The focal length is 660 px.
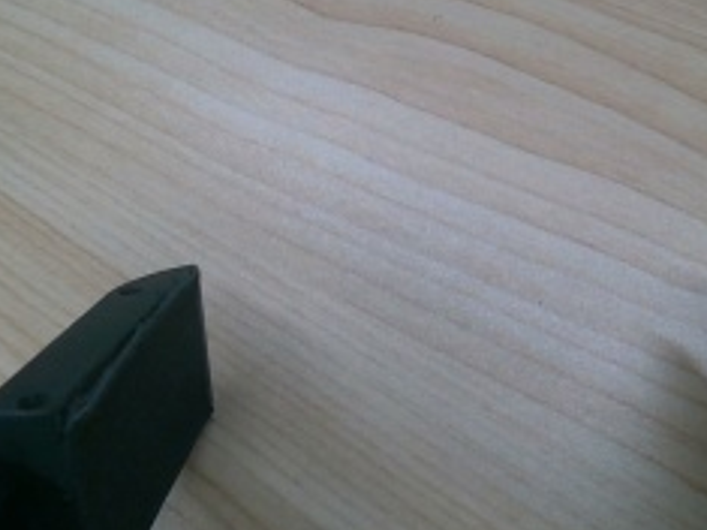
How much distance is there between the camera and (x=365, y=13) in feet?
0.46

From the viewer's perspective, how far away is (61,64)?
139 mm

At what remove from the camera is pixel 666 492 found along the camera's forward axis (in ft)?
0.30

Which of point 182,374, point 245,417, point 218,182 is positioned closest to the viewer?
point 182,374

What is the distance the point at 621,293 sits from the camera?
0.349 ft

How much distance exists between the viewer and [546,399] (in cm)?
9.9

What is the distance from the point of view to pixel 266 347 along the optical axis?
10.7 centimetres

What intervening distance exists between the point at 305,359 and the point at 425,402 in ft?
0.07

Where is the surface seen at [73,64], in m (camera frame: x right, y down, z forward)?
(-0.057, -0.041, 0.138)

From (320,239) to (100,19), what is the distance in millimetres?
74

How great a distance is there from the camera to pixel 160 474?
0.07 m

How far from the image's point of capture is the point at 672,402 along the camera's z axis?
97 millimetres

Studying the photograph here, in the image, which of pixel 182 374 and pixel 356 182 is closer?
pixel 182 374

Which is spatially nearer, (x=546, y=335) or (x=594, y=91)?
(x=546, y=335)

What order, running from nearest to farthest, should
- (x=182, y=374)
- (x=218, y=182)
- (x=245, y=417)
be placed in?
1. (x=182, y=374)
2. (x=245, y=417)
3. (x=218, y=182)

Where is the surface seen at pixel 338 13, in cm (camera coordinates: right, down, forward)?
(-0.3, -5.4, 14.1)

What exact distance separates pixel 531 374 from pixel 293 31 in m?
0.09

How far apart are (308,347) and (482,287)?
0.100 feet

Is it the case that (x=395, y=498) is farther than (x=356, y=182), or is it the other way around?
(x=356, y=182)

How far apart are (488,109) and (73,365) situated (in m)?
0.09

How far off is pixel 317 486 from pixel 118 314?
0.133 feet

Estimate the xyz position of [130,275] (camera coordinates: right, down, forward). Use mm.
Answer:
(-37, 2, 115)

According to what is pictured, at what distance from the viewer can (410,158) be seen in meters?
0.12
